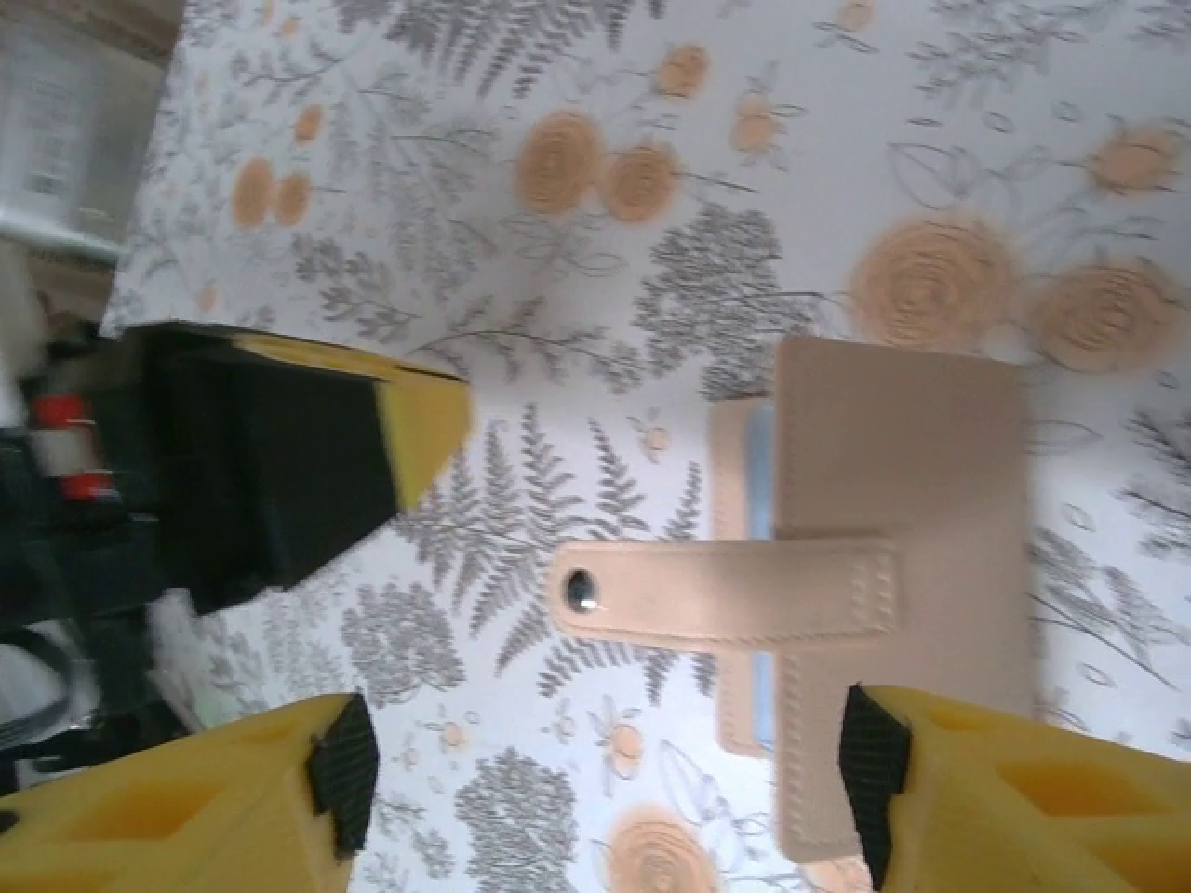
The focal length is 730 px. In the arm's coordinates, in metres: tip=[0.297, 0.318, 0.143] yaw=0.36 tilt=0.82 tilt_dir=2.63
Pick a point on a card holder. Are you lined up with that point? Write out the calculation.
Card holder: pixel (886, 577)
Spot straight below the gripper: (791, 660)
Error right in the image: about 0.015 m
Error up in the image: about 0.016 m
Image right, in the arm's axes = (cos(yaw), sin(yaw)) = (cos(0.36), sin(0.36)) = (0.936, 0.352)
Image up, in the arm's axes = (-sin(yaw), cos(yaw)) = (-0.352, 0.936)
Move = error right * image right + error up * image up = 0.015 * (0.936, 0.352) + 0.016 * (-0.352, 0.936) = (0.008, 0.020) m
New position = tip + move = (0.297, 0.318) + (0.008, 0.020) = (0.305, 0.338) m
Distance to move = sqrt(0.008^2 + 0.020^2) = 0.022 m
Lined up (within 0.02 m)? 0.022 >= 0.02, so no
